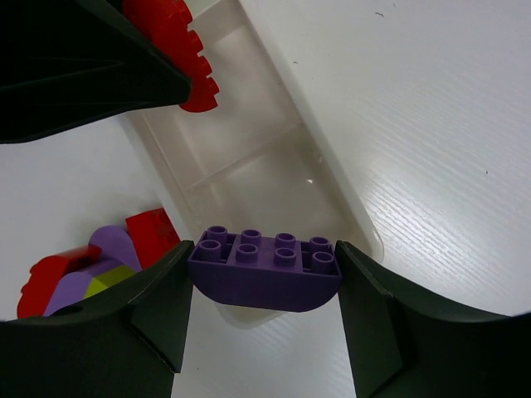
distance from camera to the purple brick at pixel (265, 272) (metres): 0.13
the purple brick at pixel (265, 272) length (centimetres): 6
